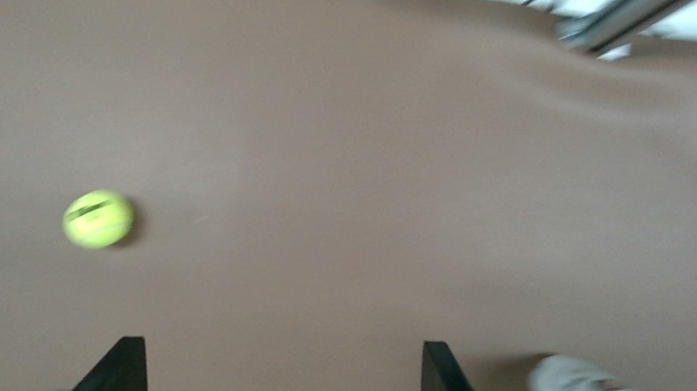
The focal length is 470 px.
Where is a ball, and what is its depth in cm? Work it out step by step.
Pixel: (99, 217)
Edges: (85, 194), (110, 244)
Size in the image = sqrt((110 - 85)**2 + (244 - 194)**2) = 56 px
Physical size ~ 6.7 cm
Depth = focal length * physical size / size in the image = 470 * 6.7 / 56 = 56.2 cm
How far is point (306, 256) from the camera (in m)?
0.599
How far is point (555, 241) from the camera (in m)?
0.590
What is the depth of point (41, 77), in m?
0.627
